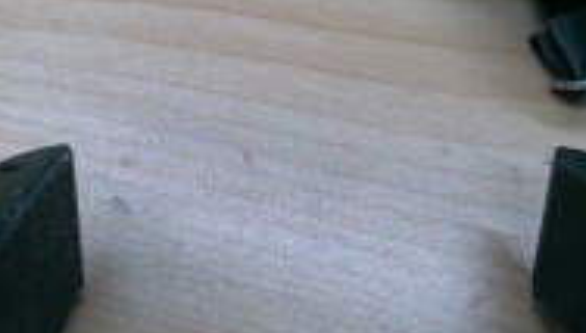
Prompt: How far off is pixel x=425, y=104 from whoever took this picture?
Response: Pixel x=425, y=104 sits about 12.3 cm away.

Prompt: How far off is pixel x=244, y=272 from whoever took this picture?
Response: Pixel x=244, y=272 sits about 10.6 cm away.

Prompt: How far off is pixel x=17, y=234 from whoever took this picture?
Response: Pixel x=17, y=234 sits about 6.9 cm away.

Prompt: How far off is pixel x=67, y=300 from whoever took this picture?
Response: Pixel x=67, y=300 sits about 9.0 cm away.

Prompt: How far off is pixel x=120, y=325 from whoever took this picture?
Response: Pixel x=120, y=325 sits about 10.1 cm away.

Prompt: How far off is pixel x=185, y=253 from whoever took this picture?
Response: Pixel x=185, y=253 sits about 10.7 cm away.

